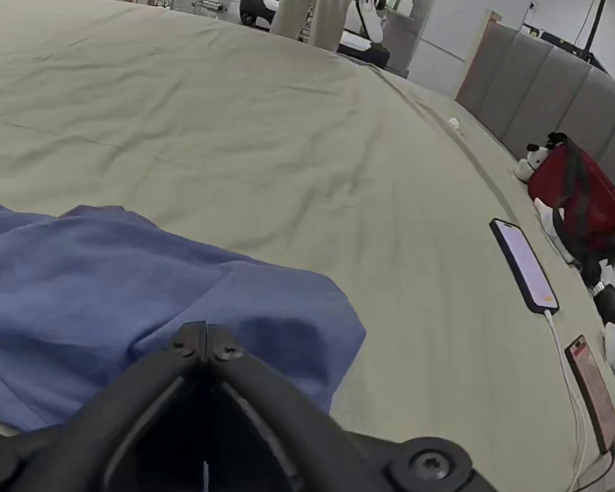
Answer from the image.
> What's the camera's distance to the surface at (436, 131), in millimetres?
roughly 676 millimetres
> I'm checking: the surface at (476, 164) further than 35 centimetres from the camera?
yes
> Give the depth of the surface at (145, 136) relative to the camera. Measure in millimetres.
roughly 285 millimetres
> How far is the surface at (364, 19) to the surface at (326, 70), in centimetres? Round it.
roughly 239 centimetres
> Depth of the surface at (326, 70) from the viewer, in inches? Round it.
roughly 28 inches
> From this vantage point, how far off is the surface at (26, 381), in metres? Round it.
roughly 0.09 metres
